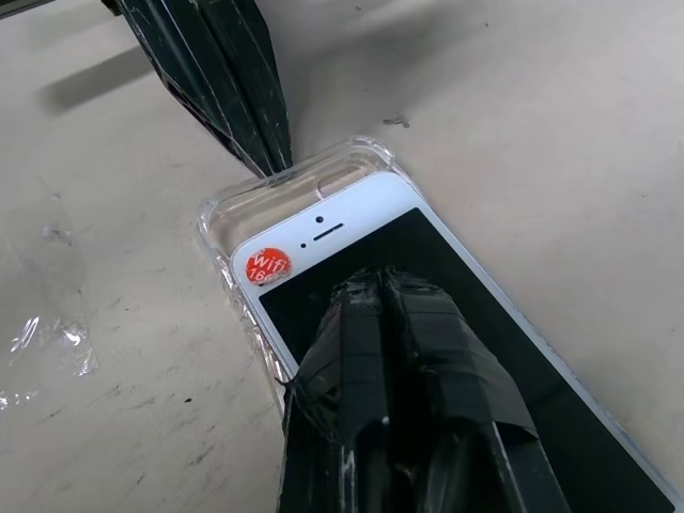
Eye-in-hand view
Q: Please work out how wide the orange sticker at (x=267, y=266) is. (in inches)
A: Somewhere near 0.5 in.
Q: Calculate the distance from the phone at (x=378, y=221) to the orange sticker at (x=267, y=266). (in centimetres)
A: Roughly 3.3 cm in a straight line.
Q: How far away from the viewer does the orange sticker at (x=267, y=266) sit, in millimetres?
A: Around 113 mm.
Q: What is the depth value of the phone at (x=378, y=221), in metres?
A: Close to 0.119 m.
